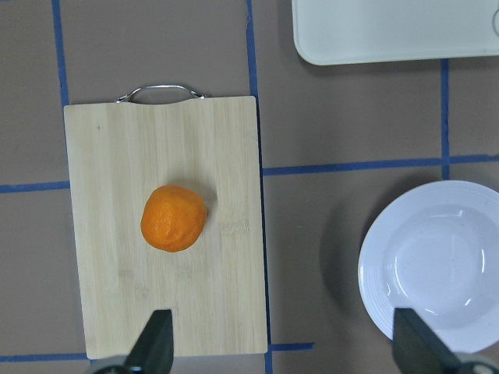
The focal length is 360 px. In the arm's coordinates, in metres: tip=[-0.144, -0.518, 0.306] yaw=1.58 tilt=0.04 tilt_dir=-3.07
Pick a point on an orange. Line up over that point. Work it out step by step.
Orange: pixel (173, 218)
Going straight down, the gripper lands at: (263, 216)
Offset right in the picture ≈ -0.099 m
Offset up in the picture ≈ 0.012 m
Picture right, in the arm's axes = (cos(yaw), sin(yaw)) = (cos(1.58), sin(1.58)) = (-0.009, 1.000)
Picture up, in the arm's axes = (-sin(yaw), cos(yaw)) = (-1.000, -0.009)
Move = offset right * picture right + offset up * picture up = -0.099 * (-0.009, 1.000) + 0.012 * (-1.000, -0.009) = (-0.011, -0.099) m
Goal = tip + move = (-0.144, -0.518) + (-0.011, -0.099) = (-0.155, -0.617) m
Length of the move = sqrt((-0.011)^2 + (-0.099)^2) = 0.100 m
Lined up already (within 0.02 m)? 0.100 >= 0.02, so no
